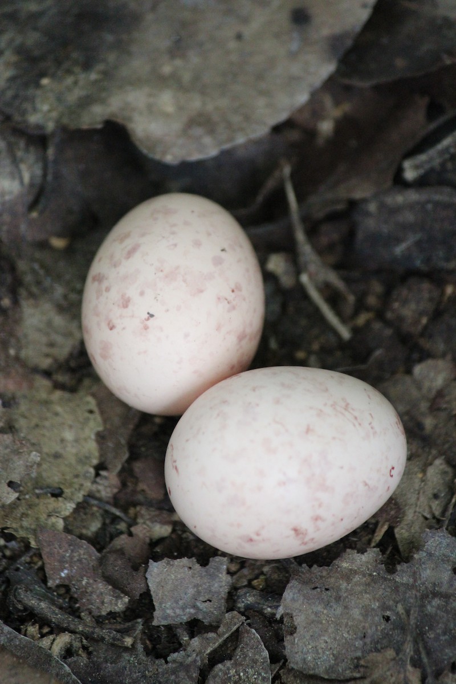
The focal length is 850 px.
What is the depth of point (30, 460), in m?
0.100
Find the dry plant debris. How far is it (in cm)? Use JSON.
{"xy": [188, 590], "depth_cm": 9.4}
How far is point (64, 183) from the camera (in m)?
0.113
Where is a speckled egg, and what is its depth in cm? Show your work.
Position in the image: (284, 461)
Opposite edges: (167, 485), (403, 432)
Size in pixels = sqrt((403 - 167)**2 + (485 - 432)**2) = 242 px
Real size ~ 2.5 cm
Distance = focal length * real size / size in pixels = 850 * 2.5 / 242 = 8.8 cm
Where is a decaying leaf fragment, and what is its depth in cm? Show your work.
Position in the image: (78, 571)
Opposite edges: (39, 530), (116, 611)
Size in pixels = sqrt((116 - 39)**2 + (611 - 530)**2) = 112 px
Real size ~ 1.3 cm
Distance = focal length * real size / size in pixels = 850 * 1.3 / 112 = 9.9 cm
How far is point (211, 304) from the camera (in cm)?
9.7
